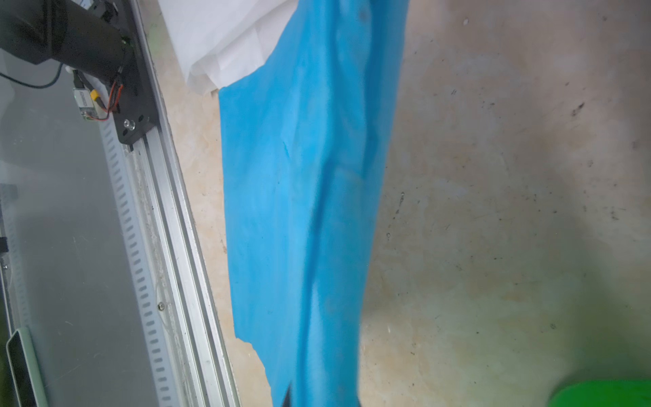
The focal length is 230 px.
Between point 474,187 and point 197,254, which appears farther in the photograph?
point 197,254

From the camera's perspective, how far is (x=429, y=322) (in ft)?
0.566

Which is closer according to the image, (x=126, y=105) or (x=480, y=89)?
(x=480, y=89)

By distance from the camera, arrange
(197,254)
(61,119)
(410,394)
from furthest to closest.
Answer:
1. (61,119)
2. (197,254)
3. (410,394)

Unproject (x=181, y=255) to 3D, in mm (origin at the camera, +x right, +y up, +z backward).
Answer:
(-169, -47, -276)

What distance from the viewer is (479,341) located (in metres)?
0.160

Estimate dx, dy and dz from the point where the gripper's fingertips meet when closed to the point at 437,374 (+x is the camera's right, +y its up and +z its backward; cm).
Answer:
(8.7, -6.1, -7.5)

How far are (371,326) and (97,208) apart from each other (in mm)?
412

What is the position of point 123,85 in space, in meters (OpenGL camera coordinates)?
(-0.256, 0.155, -0.296)

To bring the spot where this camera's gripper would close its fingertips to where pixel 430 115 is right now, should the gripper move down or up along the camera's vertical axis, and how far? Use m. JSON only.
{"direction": "up", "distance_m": 0.119}

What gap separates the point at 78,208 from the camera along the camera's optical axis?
0.354 m

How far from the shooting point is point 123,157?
311 mm

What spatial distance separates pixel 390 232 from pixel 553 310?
10.8 centimetres

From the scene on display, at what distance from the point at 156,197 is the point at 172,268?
0.087m

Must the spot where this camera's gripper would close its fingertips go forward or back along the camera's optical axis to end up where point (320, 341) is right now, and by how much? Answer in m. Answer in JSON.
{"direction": "back", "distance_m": 0.031}

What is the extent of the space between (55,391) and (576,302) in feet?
2.248

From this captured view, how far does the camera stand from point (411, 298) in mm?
177

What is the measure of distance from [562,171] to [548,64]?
0.063 meters

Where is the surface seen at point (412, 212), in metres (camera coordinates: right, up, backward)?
(0.070, 0.000, -0.176)

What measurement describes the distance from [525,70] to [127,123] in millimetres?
402

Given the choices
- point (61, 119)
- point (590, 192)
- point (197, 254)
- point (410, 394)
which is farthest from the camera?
point (61, 119)

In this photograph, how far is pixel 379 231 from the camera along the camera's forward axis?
186mm

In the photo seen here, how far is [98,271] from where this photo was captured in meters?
0.333

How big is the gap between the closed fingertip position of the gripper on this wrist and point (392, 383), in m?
0.130

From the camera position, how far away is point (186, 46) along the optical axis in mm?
207

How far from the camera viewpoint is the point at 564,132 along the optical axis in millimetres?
142
